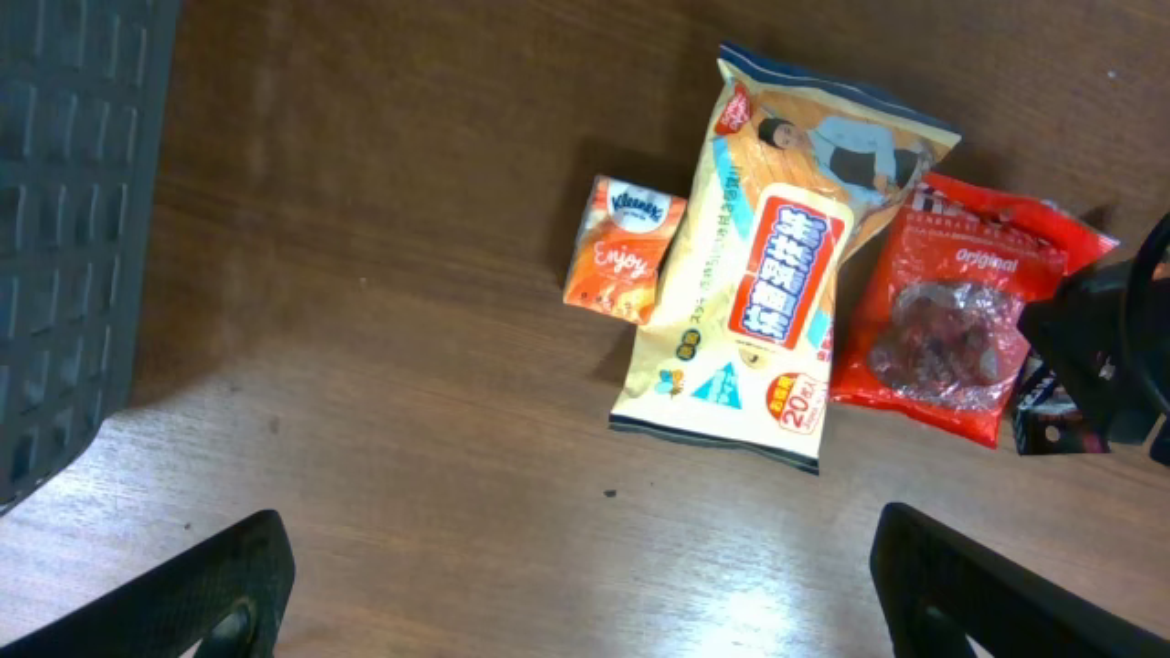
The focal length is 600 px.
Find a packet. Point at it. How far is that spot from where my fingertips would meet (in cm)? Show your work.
Where the fingertips would meet: at (581, 540), depth: about 9.5 cm
Packet: at (818, 148), depth: about 32.3 cm
Forward = object depth - fingertip depth = 32.3 - 9.5 = 22.8 cm
Right of the fingertips: about 12.7 cm
Down from the fingertips: about -13.3 cm
Straight-line distance = sqrt(forward^2 + right^2 + down^2) = sqrt(22.8^2 + 12.7^2 + (-13.3)^2) = 29.3 cm
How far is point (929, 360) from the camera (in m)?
0.35
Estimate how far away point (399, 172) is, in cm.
34.3
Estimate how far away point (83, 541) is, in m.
0.37
